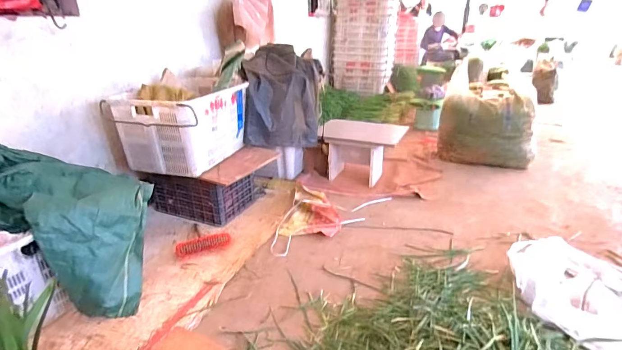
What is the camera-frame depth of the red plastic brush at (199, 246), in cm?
154.5
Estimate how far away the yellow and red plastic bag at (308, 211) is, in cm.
180.6
